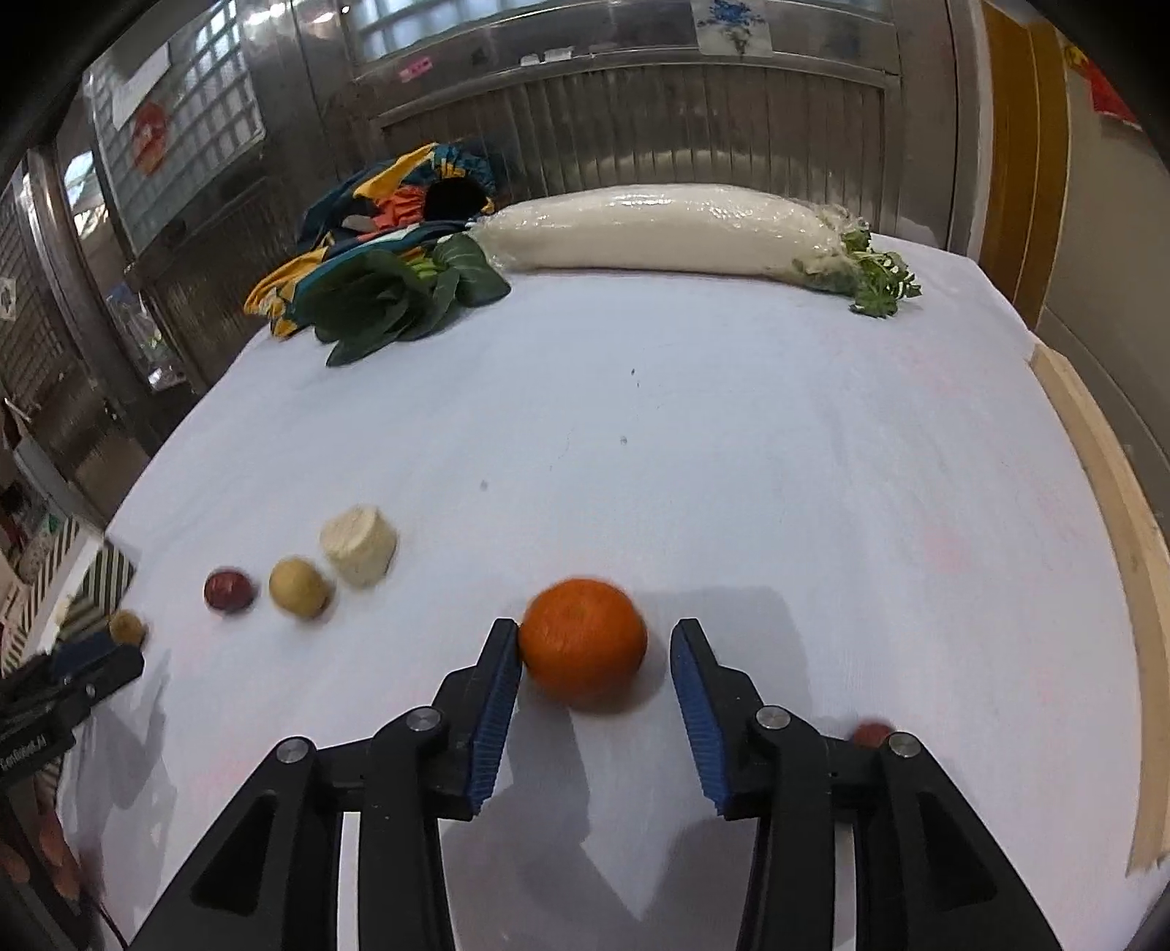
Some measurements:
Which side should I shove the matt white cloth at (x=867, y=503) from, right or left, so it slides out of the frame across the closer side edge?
Left.
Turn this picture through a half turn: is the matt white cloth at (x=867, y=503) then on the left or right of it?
Left.
